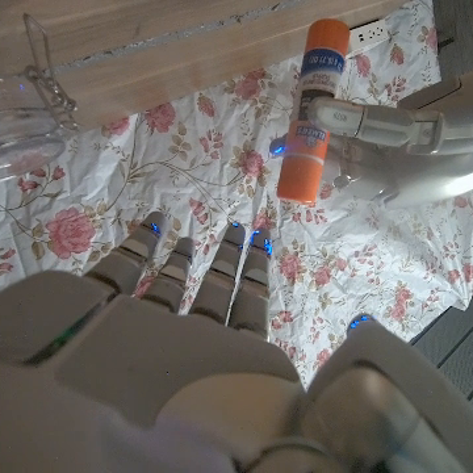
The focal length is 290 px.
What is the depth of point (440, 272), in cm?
91.0
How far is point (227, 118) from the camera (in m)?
0.631
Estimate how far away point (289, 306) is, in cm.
71.1
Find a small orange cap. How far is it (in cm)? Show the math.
Position in the image: (327, 30)
Opposite edges: (307, 33), (349, 38)
Apparent span = √((349 − 307)² + (38 − 33)²) = 42 px
True span ≈ 2.7 cm
Distance from the camera = focal length × true span ÷ apparent span = 290 × 2.7 ÷ 42 = 18.6 cm
